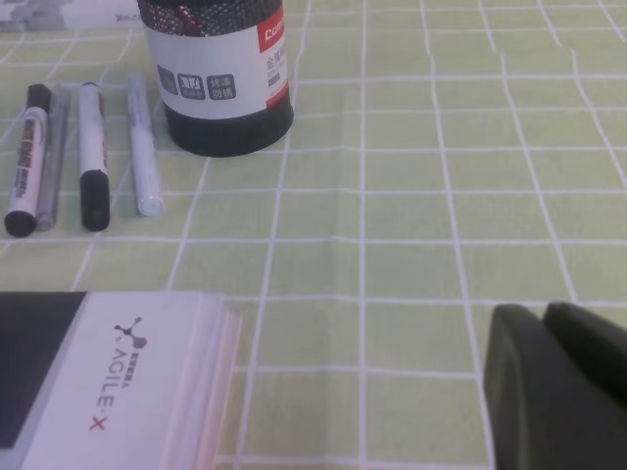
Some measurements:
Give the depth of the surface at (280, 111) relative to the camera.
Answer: 0.352 m.
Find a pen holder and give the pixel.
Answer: (217, 78)
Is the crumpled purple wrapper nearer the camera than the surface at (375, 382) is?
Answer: I can't see the crumpled purple wrapper here.
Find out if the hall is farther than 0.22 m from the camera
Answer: I don't see any hall in this image.
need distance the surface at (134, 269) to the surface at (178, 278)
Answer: 0.024 m.
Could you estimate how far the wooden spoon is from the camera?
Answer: I can't tell, because I don't see any wooden spoon.
